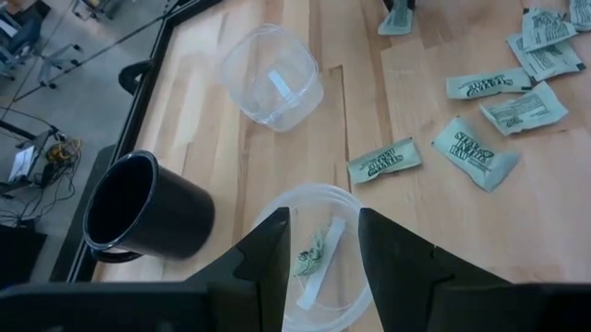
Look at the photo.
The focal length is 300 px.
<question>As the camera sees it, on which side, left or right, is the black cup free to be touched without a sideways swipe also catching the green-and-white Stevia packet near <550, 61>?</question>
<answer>Left.</answer>
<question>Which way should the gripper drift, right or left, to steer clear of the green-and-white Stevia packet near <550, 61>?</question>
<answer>Left.</answer>
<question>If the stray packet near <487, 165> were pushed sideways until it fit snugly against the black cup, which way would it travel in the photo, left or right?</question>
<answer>Left.</answer>
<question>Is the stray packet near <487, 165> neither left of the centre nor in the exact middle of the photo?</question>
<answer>Yes.</answer>
